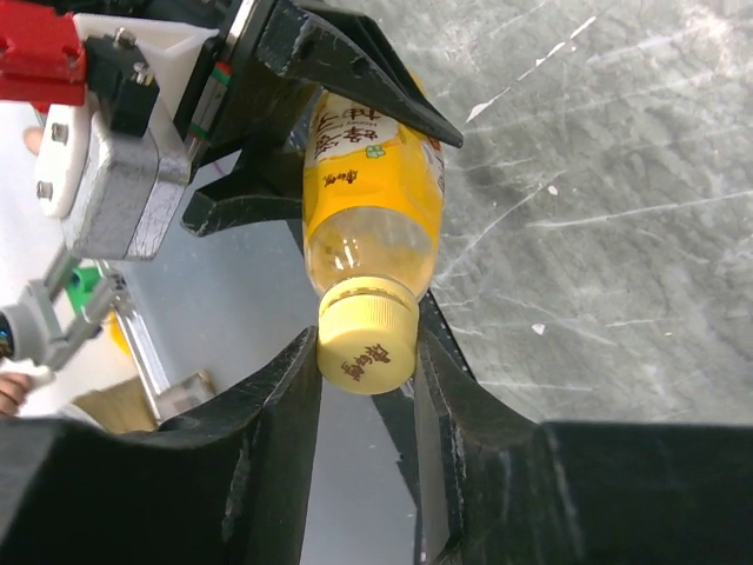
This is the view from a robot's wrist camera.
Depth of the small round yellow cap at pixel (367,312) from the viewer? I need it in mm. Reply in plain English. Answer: The small round yellow cap at pixel (367,312) lies at roughly 130 millimeters from the camera.
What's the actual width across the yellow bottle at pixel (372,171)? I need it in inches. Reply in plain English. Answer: The yellow bottle at pixel (372,171) is approximately 1.9 inches in width.
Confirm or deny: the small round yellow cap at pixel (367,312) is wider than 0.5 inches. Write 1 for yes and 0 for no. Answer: 1
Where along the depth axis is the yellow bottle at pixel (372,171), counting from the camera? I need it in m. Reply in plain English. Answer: Measured from the camera, the yellow bottle at pixel (372,171) is 0.176 meters away.
